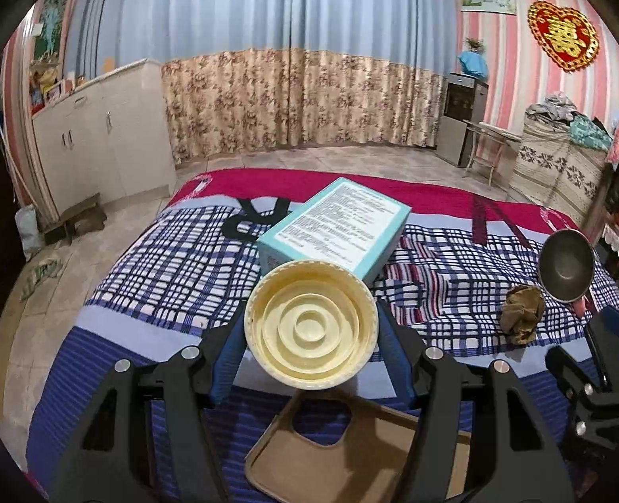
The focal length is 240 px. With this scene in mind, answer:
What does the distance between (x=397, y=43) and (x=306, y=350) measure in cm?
271.3

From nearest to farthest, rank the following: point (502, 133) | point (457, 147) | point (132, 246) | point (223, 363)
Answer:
point (223, 363), point (132, 246), point (502, 133), point (457, 147)

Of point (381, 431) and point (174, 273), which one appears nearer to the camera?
point (381, 431)

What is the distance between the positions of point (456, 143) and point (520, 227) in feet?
8.12

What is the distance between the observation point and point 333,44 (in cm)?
156.0

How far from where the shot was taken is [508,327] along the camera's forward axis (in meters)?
0.14

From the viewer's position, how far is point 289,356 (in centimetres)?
9.3

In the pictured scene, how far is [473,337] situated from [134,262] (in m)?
0.30

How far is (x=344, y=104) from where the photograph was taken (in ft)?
6.55

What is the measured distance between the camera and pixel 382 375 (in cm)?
13.5

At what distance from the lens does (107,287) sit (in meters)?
0.17

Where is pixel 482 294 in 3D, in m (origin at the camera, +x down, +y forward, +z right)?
(0.039, 0.176, 0.153)

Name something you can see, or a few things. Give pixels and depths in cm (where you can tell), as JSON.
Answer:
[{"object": "teal box", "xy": [335, 227], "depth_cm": 17.2}, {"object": "cream plastic lid", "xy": [311, 324], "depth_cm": 10.0}, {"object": "bed", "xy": [153, 262], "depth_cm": 19.5}, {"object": "brown cardboard tray", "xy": [331, 469]}]

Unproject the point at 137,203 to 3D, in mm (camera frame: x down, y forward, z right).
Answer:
(-321, 1366, -1187)

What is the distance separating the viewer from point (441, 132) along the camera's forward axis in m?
2.21

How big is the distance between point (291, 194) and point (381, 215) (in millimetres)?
133

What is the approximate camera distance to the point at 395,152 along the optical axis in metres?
2.25

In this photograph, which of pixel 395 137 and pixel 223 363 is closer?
pixel 223 363
